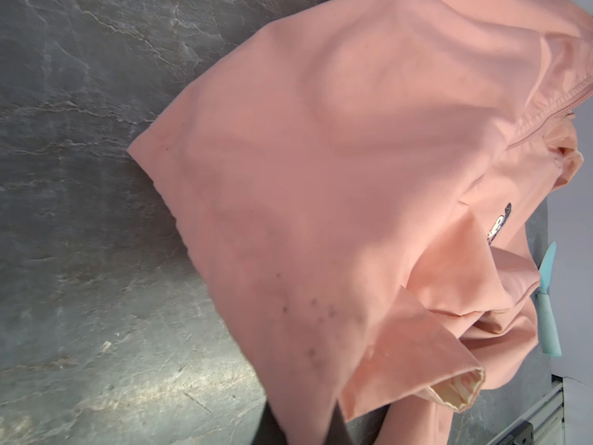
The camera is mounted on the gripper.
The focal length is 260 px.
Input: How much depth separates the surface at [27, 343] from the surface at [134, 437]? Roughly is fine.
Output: About 24mm
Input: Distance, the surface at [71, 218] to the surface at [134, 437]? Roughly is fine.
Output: About 121mm
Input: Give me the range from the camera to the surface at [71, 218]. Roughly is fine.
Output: About 139mm
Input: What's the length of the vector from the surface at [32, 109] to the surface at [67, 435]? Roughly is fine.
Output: About 157mm
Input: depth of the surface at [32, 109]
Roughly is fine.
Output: About 131mm
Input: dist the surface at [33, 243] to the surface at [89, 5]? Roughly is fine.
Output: About 126mm
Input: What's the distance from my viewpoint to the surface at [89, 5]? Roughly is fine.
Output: About 145mm
